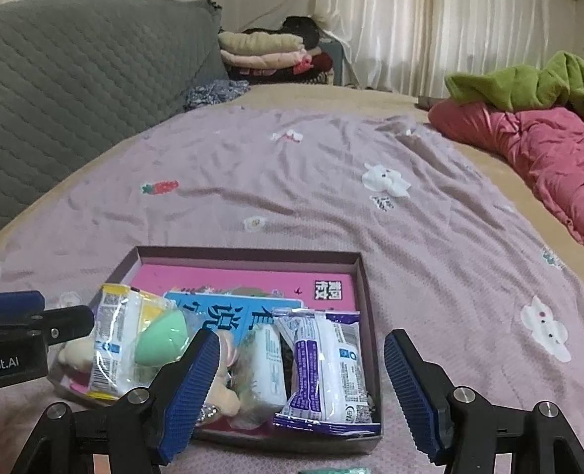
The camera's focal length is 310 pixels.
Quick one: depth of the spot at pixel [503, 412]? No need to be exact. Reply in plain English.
It's roughly 6 centimetres from the lens.
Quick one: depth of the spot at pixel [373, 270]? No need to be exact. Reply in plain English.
It's roughly 37 centimetres from the lens.
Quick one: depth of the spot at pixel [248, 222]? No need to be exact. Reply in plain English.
It's roughly 46 centimetres from the lens.
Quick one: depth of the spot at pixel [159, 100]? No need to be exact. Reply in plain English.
It's roughly 106 centimetres from the lens.
